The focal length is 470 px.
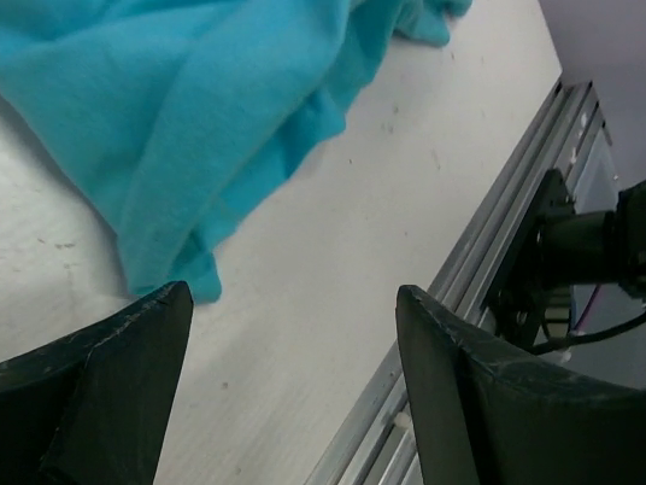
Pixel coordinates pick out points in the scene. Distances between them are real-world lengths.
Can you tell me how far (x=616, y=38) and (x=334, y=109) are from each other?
1.590 feet

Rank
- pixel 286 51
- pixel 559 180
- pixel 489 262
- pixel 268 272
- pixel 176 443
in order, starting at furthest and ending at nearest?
pixel 559 180 > pixel 489 262 > pixel 268 272 > pixel 176 443 > pixel 286 51

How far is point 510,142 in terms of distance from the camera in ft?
1.41

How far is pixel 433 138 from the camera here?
0.34 m

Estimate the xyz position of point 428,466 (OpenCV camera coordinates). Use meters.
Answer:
(0.024, 0.051, 0.108)

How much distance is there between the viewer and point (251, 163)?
216mm

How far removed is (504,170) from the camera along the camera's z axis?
1.371 feet

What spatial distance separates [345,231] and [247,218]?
0.07m

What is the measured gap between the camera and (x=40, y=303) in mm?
156

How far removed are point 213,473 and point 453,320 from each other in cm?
13.7

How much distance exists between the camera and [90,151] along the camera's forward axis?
149 millimetres

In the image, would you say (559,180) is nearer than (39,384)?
No

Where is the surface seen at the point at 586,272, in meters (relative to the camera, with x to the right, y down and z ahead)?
(0.211, 0.024, 0.384)

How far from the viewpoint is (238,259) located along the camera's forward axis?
8.44 inches

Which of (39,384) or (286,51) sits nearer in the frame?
(39,384)

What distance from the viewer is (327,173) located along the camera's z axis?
26.0cm

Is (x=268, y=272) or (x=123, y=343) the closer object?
(x=123, y=343)

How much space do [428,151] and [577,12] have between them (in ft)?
1.22

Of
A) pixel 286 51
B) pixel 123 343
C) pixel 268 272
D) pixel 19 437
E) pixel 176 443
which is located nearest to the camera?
pixel 19 437

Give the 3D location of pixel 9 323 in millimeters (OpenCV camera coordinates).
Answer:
(-102, 26, 149)

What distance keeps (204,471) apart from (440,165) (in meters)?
0.25

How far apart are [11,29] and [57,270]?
77 mm

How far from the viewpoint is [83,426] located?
0.263ft
